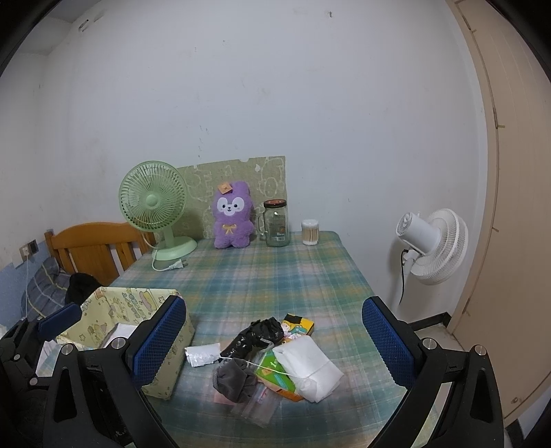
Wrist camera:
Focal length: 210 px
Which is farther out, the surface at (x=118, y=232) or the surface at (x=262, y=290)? That would be the surface at (x=118, y=232).
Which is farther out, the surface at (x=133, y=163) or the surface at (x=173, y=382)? That would be the surface at (x=133, y=163).
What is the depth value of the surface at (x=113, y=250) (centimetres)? Roughly 80 cm from the viewpoint.
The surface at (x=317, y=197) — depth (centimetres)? Roughly 74 cm from the viewpoint.
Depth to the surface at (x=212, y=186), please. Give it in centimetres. Somewhere near 73 cm.
